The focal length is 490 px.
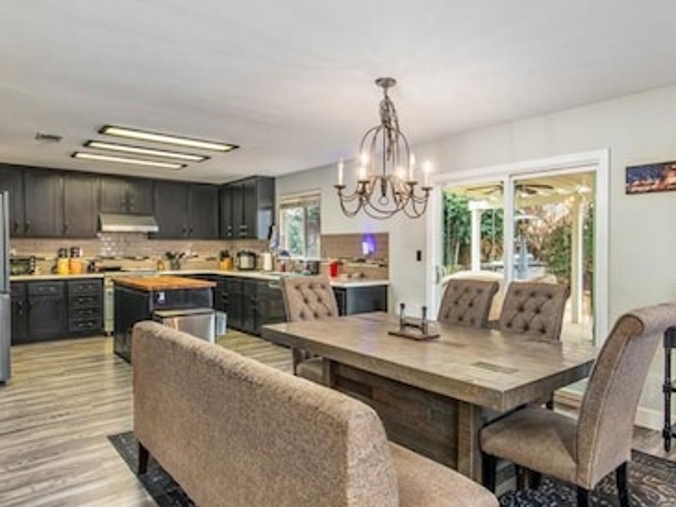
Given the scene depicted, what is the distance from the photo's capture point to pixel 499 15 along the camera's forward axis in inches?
89.8

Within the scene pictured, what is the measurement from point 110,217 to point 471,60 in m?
6.35

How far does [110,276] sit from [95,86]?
4.10 m

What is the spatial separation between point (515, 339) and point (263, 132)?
3.14 m

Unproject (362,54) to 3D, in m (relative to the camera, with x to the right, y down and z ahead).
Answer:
(0.16, -1.15, 2.80)

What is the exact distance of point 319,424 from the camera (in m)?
1.29

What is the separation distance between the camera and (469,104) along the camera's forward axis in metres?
3.73

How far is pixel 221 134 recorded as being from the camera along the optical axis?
487cm

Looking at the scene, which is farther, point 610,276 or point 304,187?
point 304,187

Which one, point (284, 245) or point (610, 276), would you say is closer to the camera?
point (610, 276)

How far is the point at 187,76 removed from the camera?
10.8 ft

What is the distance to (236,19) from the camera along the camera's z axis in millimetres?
2450

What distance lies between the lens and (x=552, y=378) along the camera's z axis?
196 centimetres

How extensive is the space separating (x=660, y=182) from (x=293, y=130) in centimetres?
312

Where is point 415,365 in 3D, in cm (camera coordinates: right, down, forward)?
(37, 51, 218)

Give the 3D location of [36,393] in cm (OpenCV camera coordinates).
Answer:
(-255, 120, 446)

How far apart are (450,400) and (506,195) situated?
2618mm

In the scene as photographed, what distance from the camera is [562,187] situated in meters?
4.01

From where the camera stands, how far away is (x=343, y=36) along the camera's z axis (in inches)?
101

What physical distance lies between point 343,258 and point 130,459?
12.5ft

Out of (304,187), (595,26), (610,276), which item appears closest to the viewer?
(595,26)

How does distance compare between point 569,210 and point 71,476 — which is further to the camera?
point 569,210

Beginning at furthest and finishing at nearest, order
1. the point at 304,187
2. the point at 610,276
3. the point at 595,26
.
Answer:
the point at 304,187 > the point at 610,276 > the point at 595,26
